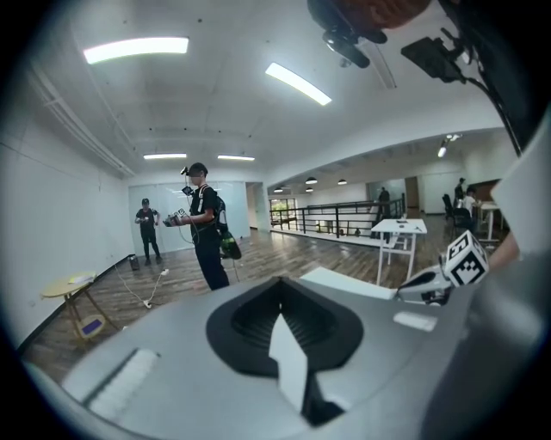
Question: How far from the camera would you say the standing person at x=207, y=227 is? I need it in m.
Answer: Approximately 1.229 meters

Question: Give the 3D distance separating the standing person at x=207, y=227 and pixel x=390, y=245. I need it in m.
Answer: Approximately 2.295 meters

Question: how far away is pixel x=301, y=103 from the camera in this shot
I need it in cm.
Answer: Approximately 244.9 centimeters

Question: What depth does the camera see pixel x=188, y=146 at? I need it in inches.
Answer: Approximately 130.3 inches

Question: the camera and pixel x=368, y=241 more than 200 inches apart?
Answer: No

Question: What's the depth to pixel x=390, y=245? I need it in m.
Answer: Approximately 1.460 meters

